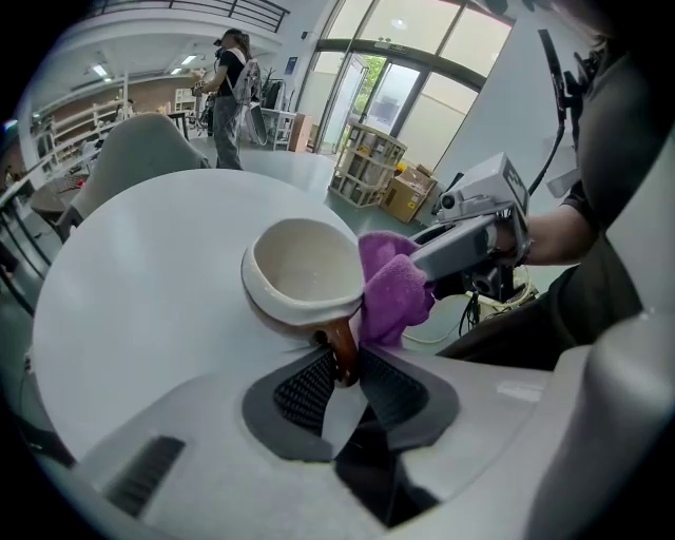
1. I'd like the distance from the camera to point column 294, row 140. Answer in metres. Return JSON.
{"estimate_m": 2.90}
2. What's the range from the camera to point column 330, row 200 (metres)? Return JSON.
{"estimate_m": 2.00}
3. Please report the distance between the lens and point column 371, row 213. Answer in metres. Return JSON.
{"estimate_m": 2.15}
